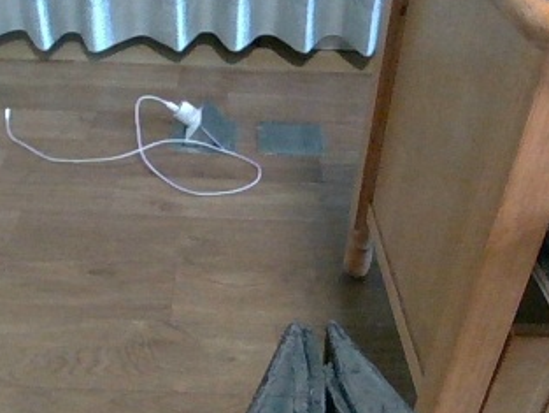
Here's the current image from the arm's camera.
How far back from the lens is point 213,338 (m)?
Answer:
It's roughly 0.865 m from the lens.
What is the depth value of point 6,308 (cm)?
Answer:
Around 88.0 cm.
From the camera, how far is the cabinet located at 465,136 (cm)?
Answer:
Approximately 52.0 cm.
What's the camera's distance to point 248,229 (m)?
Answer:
About 1.053 m.
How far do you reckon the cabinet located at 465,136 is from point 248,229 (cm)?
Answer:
Around 56.9 cm, point to point.
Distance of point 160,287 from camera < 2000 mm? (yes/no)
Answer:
Yes
